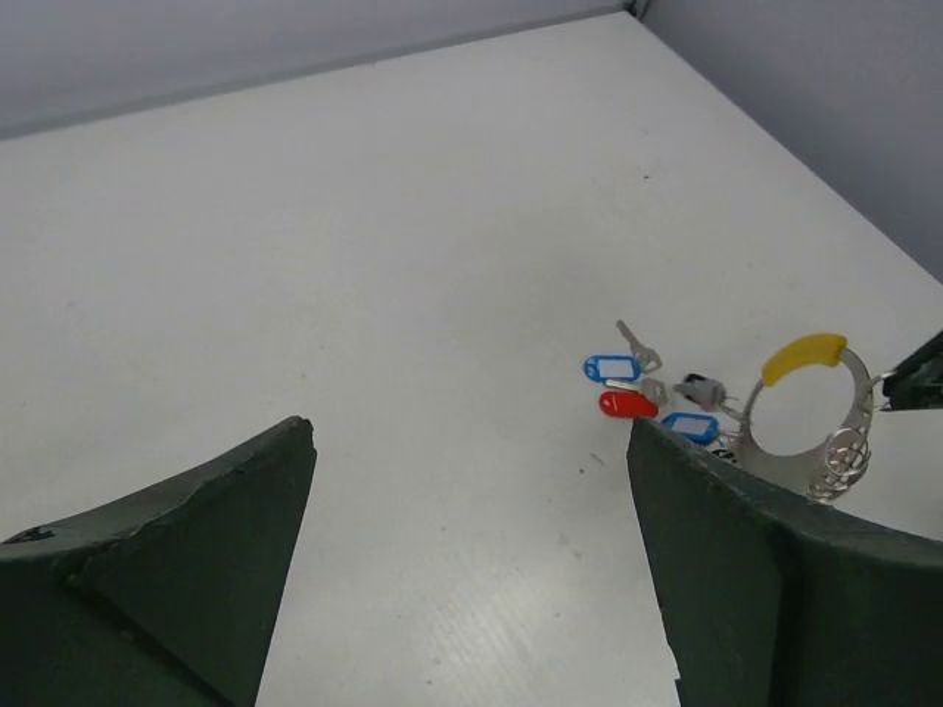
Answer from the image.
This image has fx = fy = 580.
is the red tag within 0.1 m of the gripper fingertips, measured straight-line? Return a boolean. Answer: false
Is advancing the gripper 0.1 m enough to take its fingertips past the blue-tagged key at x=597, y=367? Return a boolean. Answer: false
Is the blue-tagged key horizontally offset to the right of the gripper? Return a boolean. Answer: true
